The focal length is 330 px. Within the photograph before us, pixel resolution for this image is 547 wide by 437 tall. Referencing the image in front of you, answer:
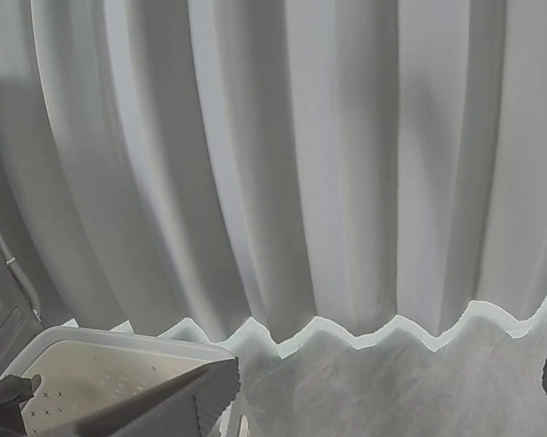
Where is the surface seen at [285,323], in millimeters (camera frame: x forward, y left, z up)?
(820, -23, -261)

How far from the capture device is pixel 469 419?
52.9 centimetres

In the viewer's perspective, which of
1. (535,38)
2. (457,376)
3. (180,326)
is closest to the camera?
(535,38)

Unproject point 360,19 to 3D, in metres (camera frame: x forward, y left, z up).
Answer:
(0.480, -0.127, 0.334)

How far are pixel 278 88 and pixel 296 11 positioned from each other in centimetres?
14.5

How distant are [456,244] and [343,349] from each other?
0.40m

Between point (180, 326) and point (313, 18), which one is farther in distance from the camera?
point (180, 326)

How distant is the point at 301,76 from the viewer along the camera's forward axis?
58.1cm

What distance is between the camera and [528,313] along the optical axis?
0.66m

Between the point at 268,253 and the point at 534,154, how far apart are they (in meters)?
0.60

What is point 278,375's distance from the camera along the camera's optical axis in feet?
2.54

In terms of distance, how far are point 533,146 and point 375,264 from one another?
0.42m

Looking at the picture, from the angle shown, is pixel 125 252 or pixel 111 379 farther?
pixel 125 252

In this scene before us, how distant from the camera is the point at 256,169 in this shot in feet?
2.10

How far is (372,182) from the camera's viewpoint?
2.013 ft

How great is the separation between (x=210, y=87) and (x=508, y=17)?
0.58 meters

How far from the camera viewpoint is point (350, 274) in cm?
70.7

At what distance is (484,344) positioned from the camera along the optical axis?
675 mm

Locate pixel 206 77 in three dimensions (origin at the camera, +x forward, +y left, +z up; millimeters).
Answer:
(602, 135, 257)

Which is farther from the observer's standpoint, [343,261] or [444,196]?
[343,261]

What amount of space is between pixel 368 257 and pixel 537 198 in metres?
0.39

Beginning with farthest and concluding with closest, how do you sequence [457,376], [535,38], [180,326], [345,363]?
1. [180,326]
2. [345,363]
3. [457,376]
4. [535,38]

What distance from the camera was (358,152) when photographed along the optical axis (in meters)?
0.58
